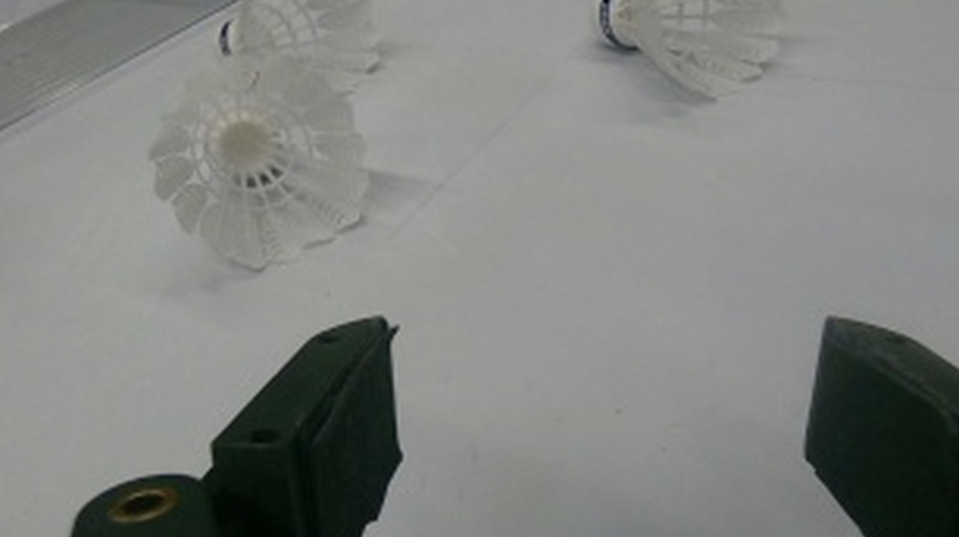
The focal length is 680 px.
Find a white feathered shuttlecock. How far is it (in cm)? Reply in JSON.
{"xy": [695, 17], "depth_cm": 25.6}
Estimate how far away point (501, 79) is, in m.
0.294
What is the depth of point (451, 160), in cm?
25.3
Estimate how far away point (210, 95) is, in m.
0.201
